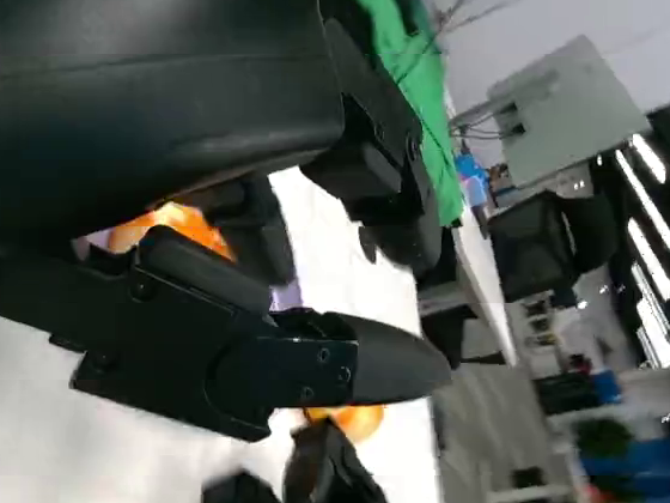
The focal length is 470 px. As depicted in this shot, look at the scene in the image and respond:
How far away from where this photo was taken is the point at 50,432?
215 mm

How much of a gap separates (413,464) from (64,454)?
1.512ft

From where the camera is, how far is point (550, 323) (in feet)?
13.507

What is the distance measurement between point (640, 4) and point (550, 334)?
298.6 centimetres

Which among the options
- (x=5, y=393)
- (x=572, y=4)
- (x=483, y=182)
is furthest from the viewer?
(x=572, y=4)

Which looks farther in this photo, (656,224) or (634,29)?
(656,224)

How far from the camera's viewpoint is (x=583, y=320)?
4.530 m

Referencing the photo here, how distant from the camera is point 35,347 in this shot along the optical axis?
223mm

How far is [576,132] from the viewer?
4.064ft

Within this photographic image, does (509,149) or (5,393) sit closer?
(5,393)

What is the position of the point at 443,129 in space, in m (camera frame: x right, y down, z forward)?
(0.260, -0.292, 1.132)

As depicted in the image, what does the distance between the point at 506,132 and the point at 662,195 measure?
11.876ft

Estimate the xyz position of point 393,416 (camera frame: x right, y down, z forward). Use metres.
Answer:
(0.072, 0.206, 0.580)

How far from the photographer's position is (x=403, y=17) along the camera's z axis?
1.164 meters

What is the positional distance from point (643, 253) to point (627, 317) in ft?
2.082

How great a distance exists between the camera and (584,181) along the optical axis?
174.25 inches

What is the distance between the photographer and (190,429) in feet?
0.947

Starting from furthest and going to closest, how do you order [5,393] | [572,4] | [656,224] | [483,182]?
[656,224], [572,4], [483,182], [5,393]

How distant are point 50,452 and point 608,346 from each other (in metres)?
5.077

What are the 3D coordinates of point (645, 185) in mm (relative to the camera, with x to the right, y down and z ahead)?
(2911, -627, 4300)

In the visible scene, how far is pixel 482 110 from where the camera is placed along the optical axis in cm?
143.4

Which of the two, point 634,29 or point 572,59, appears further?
point 634,29

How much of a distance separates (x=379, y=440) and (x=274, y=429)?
0.200 meters
